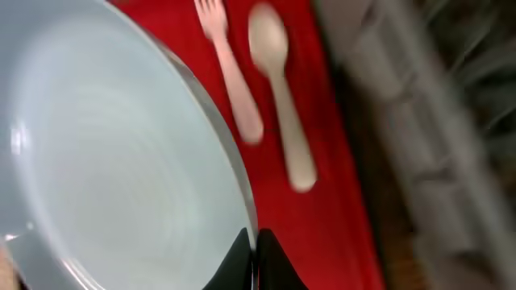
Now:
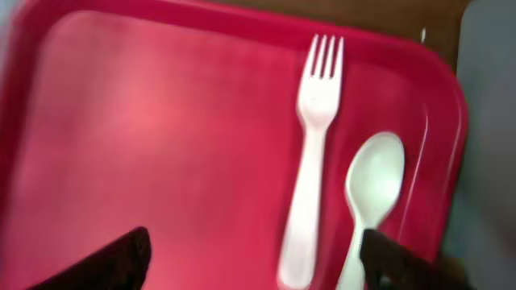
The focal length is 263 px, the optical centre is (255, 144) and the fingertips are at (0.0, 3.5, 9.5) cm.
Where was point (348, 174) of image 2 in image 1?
[249, 40]
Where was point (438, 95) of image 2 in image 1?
out of view
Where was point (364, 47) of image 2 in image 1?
out of view
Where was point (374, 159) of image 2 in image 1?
[258, 21]
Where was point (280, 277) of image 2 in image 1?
[242, 134]
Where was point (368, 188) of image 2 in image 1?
[262, 42]
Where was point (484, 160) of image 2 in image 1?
out of view
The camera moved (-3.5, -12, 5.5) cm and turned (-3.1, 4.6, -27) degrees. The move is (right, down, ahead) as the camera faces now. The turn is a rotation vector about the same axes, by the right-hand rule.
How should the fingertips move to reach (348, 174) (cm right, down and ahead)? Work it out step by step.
Match in image 1: (249, 40)
Lens distortion: small
Without the rotation = (249, 40) rotated by (3.1, -4.6, 27) degrees = (281, 28)
Disparity in y = 28 - 174 = -146 px
Pixels from centre = 28 - 144 = -116 px
Depth = (focal length · move down - pixels from centre · move ahead) / disparity = (263 · (-12) - (-116) · 5.5) / (-146) = (-3156 - (-638)) / (-146) = -2518 / (-146) = 17.2 cm
Right of the camera = (x - centre x) · depth / focal length = (348 - 255) · 17.2 / 263 = 6.1 cm
Down from the camera = (y - centre y) · depth / focal length = (174 - 144) · 17.2 / 263 = 2.0 cm
From the fingertips = (right, down, depth) - fingertips = (6.1, 2.0, 17.2) - (0.0, 3.5, 9.5) = (6.1, -1.5, 7.7) cm
If I closed now, would that point be between the fingertips? no
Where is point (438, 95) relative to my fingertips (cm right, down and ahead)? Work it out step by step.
Match in image 1: out of view, so can't triangulate
Depth ≈ 16.0 cm
Right of the camera ≈ 11.3 cm
Down from the camera ≈ -3.0 cm
From the fingertips = (right, down, depth) - fingertips = (11.3, -3.0, 16.0) - (0.0, 3.5, 9.5) = (11.3, -6.5, 6.5) cm
If I closed now, would that point be between the fingertips? no
